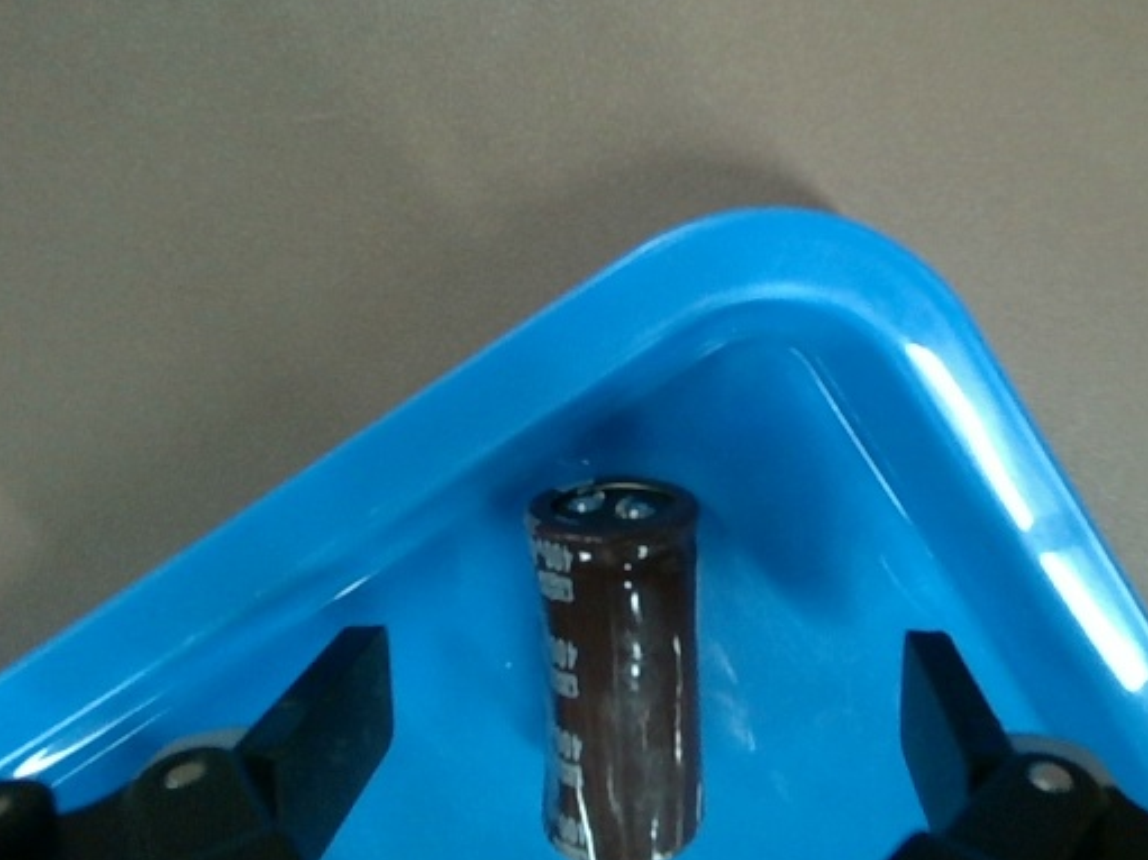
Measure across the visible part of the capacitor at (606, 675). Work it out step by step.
Real span ≈ 2.4 cm
Opposite edges: (551, 676), (697, 674)
Span in the image = √((697 − 551)² + (676 − 674)²) = 146 px
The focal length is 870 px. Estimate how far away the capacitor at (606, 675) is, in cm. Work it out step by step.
Distance from the camera = focal length × real span / span in the image = 870 × 2.4 / 146 = 14.3 cm
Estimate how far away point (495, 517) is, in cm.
16.4
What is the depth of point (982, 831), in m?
0.09
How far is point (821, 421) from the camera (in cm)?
16.3
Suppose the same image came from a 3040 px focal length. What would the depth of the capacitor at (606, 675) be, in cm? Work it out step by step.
Distance from the camera = focal length × real span / span in the image = 3040 × 2.4 / 146 = 50.0 cm
